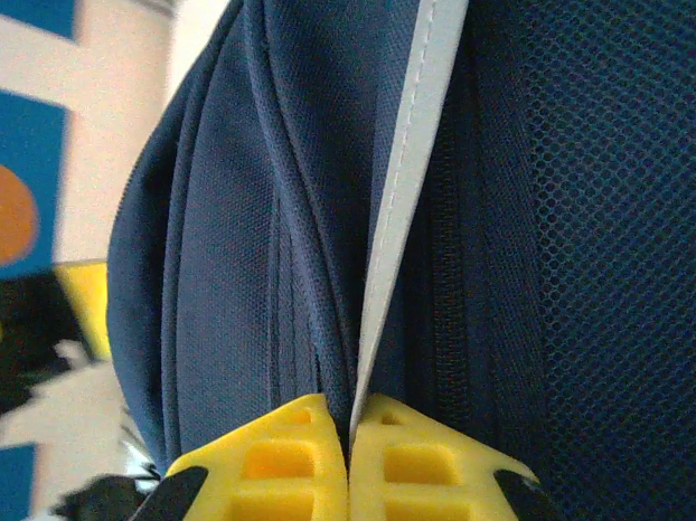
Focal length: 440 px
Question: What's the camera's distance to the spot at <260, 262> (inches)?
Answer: Around 4.3 inches.

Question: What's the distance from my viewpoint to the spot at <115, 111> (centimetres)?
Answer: Maybe 75.5 centimetres.

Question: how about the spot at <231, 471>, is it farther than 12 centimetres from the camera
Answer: no

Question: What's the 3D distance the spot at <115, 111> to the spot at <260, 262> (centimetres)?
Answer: Looks like 79.6 centimetres.

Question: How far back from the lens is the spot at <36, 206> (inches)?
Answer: The depth is 26.7 inches.

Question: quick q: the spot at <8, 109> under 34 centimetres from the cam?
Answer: no

